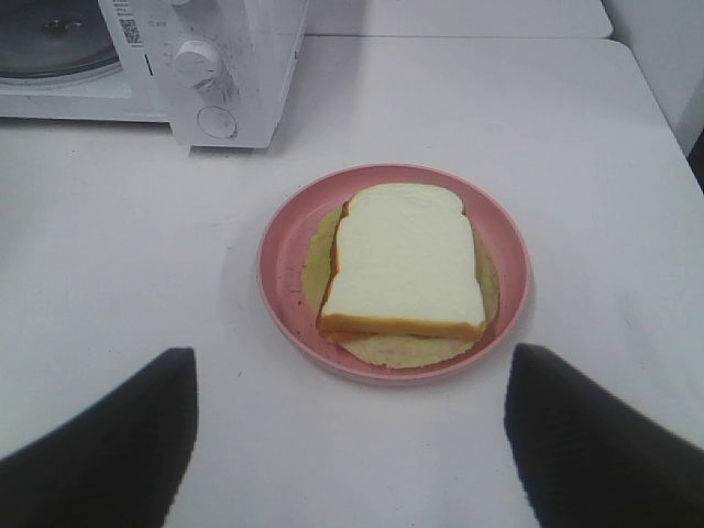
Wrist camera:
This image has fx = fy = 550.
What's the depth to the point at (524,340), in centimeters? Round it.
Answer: About 41 cm.
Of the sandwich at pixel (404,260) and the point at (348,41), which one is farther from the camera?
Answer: Farther: the point at (348,41)
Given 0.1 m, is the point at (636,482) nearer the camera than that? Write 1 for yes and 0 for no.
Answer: 1
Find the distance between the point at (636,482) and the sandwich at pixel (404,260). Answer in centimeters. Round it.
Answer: Roughly 32 cm in a straight line.
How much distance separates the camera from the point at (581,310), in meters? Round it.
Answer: Estimated at 0.43 m.
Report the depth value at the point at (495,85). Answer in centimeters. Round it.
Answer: Estimated at 63 cm.
